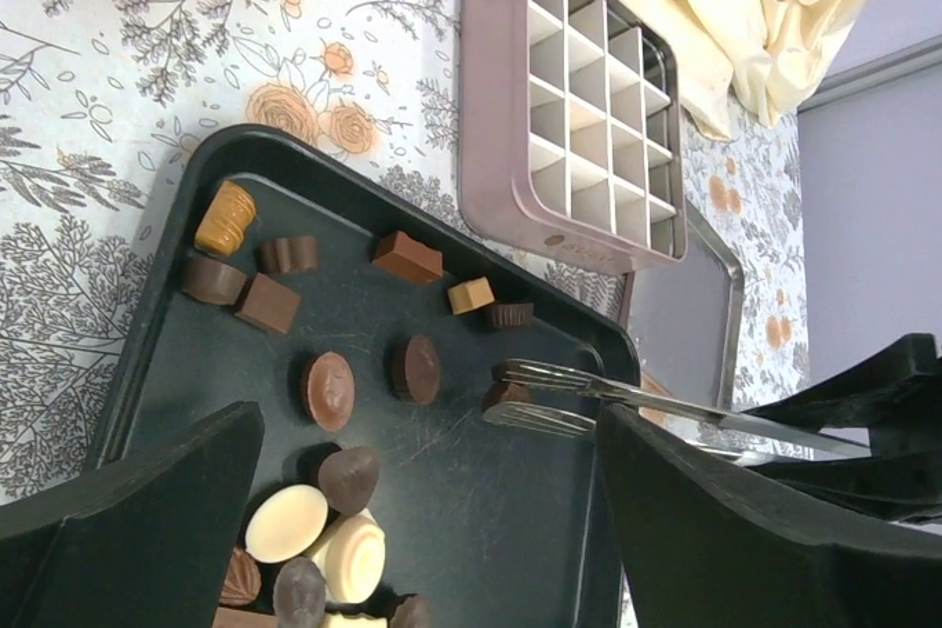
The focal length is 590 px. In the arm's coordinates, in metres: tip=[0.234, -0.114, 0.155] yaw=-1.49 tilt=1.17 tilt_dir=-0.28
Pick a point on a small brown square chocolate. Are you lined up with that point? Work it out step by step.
Small brown square chocolate: at (269, 302)
Where the gripper would land, going straight down: (219, 422)
Offset right in the image ≈ 0.012 m
Offset up in the image ≈ 0.053 m
Image right, in the arm's axes = (cos(yaw), sin(yaw)) = (cos(-1.49), sin(-1.49)) = (0.081, -0.997)
Image up, in the arm's axes = (-sin(yaw), cos(yaw)) = (0.997, 0.081)
Move = offset right * image right + offset up * image up = 0.012 * (0.081, -0.997) + 0.053 * (0.997, 0.081) = (0.054, -0.008) m
Goal = tip + move = (0.234, -0.114) + (0.054, -0.008) = (0.288, -0.122) m
Distance to move = sqrt(0.054^2 + (-0.008)^2) = 0.055 m
Lined up (within 0.02 m)? 0.055 >= 0.02, so no
